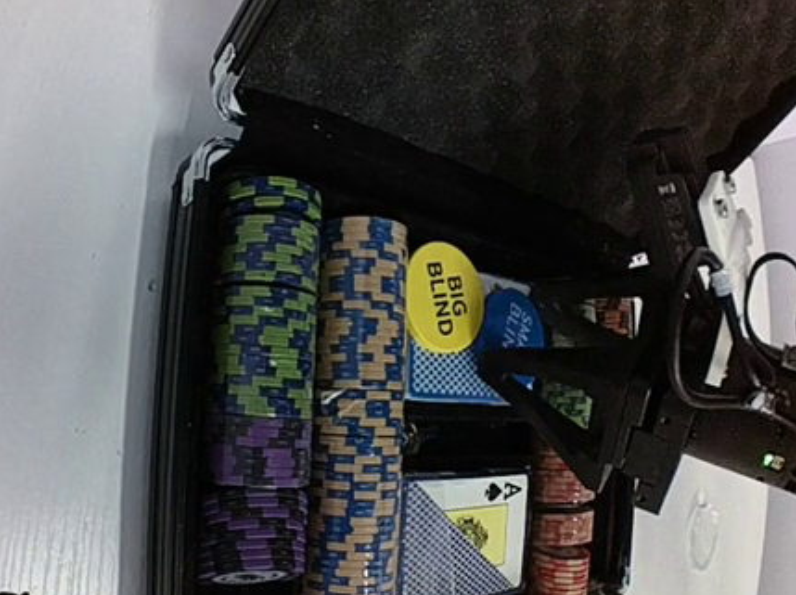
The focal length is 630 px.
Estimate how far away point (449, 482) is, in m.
0.274
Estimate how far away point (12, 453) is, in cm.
20.1
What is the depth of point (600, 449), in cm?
23.4
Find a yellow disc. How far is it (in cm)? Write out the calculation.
Location: (446, 301)
Edge pixels: (445, 243), (445, 353)
Apparent span = 353 - 243 = 110 px
True span ≈ 4.9 cm
Distance = focal length × true span / apparent span = 630 × 4.9 / 110 = 28.1 cm
